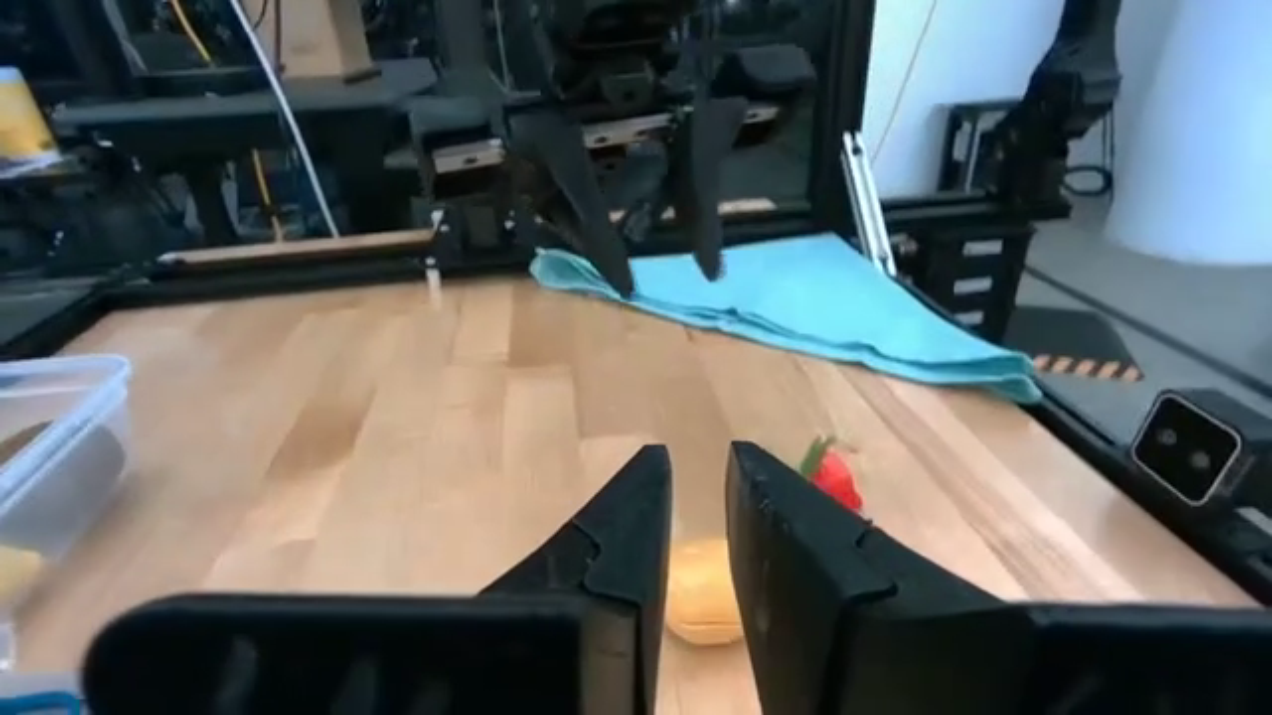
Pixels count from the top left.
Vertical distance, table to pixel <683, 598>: 3cm
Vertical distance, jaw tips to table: 16cm
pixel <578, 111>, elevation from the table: 19cm
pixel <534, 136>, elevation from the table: 19cm
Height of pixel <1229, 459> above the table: 4cm
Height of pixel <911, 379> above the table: 0cm
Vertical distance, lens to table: 23cm
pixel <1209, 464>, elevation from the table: 4cm
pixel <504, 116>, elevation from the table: 19cm
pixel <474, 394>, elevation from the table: 0cm
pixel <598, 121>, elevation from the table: 19cm
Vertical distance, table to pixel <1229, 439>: 5cm
